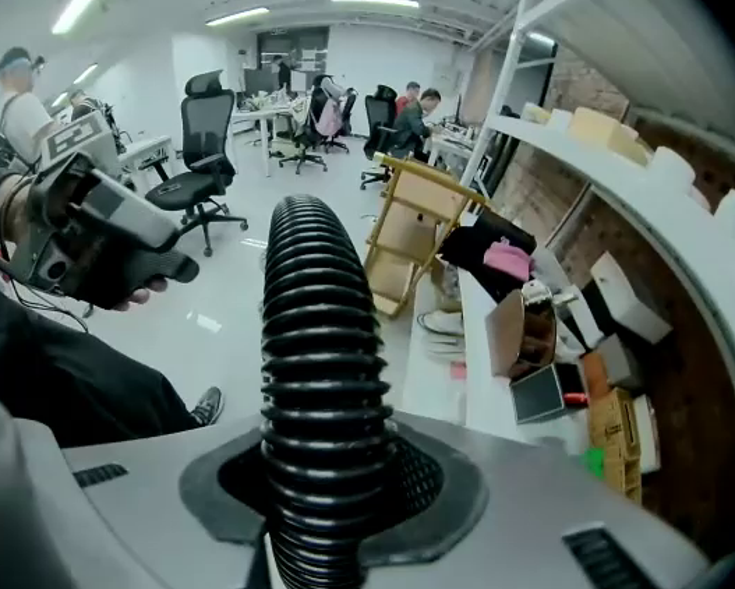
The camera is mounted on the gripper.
<question>How far away does the surface at (433,351) sit from the point where this was shot?
1: 0.9 meters
2: 1.4 meters</question>
<answer>1</answer>
<question>Checking: how far is the surface at (275,154) from my camera right now?
1: 4.7 meters
2: 7.7 meters
3: 2.8 meters
4: 12.6 meters</question>
<answer>3</answer>
<question>What's the camera depth reading for the surface at (356,179)?
1: 1.5 meters
2: 2.6 meters</question>
<answer>2</answer>
